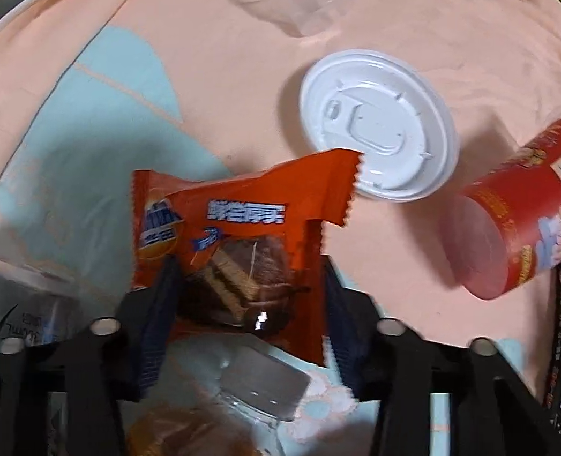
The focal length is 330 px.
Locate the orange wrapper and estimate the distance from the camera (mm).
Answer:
[240, 230], 107 mm

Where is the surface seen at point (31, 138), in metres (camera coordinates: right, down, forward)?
(-0.153, -0.050, 0.155)

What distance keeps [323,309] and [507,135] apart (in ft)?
0.663

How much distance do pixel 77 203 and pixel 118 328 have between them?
0.108m

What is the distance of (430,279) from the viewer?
0.163 m

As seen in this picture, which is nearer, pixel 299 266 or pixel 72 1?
pixel 299 266

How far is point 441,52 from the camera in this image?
0.695 feet

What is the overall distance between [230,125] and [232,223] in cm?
8.6

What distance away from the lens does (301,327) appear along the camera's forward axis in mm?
109

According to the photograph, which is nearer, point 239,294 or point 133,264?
point 239,294

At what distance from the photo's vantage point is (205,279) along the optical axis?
107mm

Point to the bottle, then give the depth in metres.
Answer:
(212, 448), 0.090 metres

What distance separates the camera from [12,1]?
0.461 ft

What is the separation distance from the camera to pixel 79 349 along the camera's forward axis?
0.214 feet

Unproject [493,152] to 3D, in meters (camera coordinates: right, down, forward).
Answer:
(0.149, -0.045, 0.191)

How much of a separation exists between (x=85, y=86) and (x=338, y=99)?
0.159 meters

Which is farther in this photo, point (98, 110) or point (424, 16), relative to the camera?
point (424, 16)

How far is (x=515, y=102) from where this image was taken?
209 mm

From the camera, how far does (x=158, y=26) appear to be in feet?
0.620
